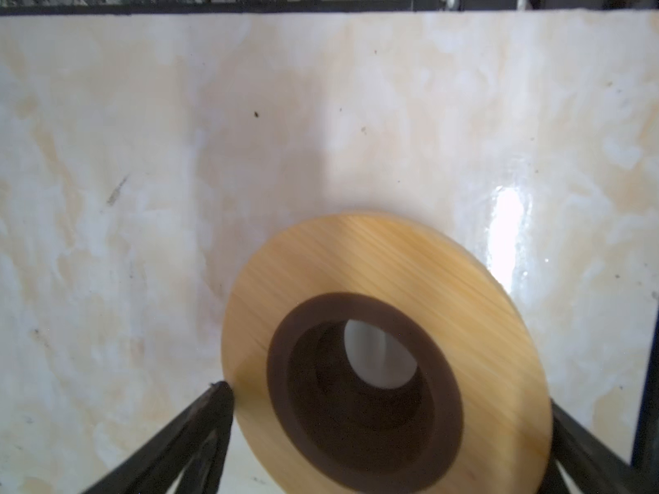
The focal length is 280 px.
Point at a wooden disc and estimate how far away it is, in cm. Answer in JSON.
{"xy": [367, 266], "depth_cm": 7.3}
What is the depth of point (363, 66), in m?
0.096
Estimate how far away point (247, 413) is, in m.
0.087
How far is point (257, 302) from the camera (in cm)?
8.1
